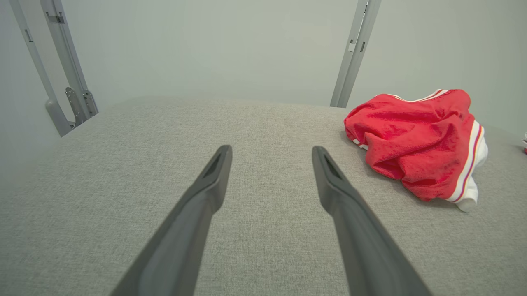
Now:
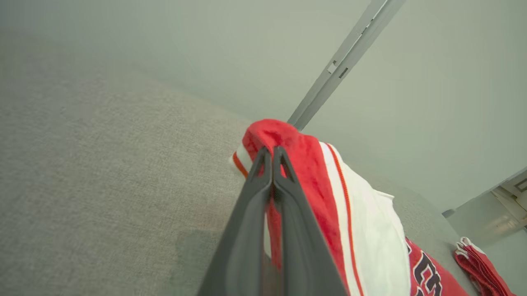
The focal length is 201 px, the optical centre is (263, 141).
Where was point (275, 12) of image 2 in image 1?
[291, 25]
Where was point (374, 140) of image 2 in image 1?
[416, 94]
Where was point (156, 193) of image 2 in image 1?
[271, 139]
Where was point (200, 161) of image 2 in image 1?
[285, 124]
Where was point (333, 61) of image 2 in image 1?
[350, 41]
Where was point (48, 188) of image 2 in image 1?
[222, 144]
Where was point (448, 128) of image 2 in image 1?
[485, 56]
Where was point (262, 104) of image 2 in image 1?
[303, 98]
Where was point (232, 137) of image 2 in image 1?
[297, 111]
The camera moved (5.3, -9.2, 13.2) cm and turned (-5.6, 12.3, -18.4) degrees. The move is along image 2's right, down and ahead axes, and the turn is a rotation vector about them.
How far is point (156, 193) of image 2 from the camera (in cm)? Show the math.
Match in image 1: (271, 139)
Lens distortion: small
Without the rotation = (271, 139) rotated by (5.6, -12.3, 18.4) degrees = (232, 115)
Shift in y = 115 - 193 = -78 px
Pixels from centre = 115 - 141 = -26 px
Depth = (focal length · move down - pixels from centre · move ahead) / shift = (201 · (-9.2) - (-26) · 13.2) / (-78) = (-1849.2 - (-343.2)) / (-78) = -1506 / (-78) = 19.3 cm
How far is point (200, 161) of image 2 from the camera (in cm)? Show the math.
Match in image 1: (285, 124)
Lens distortion: small
Without the rotation = (285, 124) rotated by (5.6, -12.3, 18.4) degrees = (250, 105)
Shift in y = 105 - 161 = -56 px
Pixels from centre = 105 - 141 = -36 px
Depth = (focal length · move down - pixels from centre · move ahead) / shift = (201 · (-9.2) - (-36) · 13.2) / (-56) = (-1849.2 - (-475.2)) / (-56) = -1374 / (-56) = 24.5 cm
